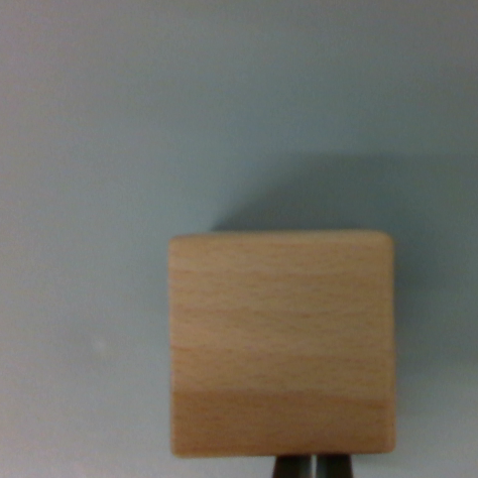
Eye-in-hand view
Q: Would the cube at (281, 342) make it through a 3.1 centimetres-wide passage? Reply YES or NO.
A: NO
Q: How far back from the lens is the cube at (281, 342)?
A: 0.118 metres
